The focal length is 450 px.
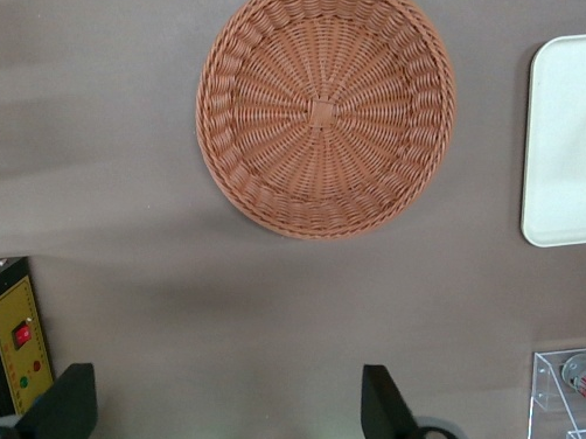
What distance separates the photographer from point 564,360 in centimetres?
68.3

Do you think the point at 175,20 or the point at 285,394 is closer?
the point at 175,20

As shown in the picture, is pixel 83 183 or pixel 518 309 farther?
pixel 518 309

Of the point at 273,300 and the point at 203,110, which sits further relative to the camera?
the point at 273,300

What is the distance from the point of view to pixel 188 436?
666mm

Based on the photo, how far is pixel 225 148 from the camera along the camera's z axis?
1.764ft

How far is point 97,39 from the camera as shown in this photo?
524 mm

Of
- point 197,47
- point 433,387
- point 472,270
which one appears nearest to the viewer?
point 197,47

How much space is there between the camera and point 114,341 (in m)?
0.62

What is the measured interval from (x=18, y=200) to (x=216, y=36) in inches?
12.85

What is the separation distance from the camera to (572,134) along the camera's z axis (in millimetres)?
602

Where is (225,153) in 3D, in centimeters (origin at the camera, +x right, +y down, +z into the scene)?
(-8.0, -7.8, 53.7)

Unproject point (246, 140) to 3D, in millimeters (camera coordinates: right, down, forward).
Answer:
(-57, -97, 555)

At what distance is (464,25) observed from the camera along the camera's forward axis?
1.832 feet

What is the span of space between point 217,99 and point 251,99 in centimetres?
4.6

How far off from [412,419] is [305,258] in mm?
496

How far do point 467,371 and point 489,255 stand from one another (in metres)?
0.18

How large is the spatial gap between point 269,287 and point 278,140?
0.20 meters

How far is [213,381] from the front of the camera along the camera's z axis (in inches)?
25.47

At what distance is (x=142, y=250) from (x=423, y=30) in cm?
42.9

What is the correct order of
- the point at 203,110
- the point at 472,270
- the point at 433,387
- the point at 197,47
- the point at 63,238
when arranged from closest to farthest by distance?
the point at 203,110
the point at 197,47
the point at 63,238
the point at 472,270
the point at 433,387

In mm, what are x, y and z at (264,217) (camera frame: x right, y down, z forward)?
(-35, -2, 540)

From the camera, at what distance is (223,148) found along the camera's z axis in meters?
0.53
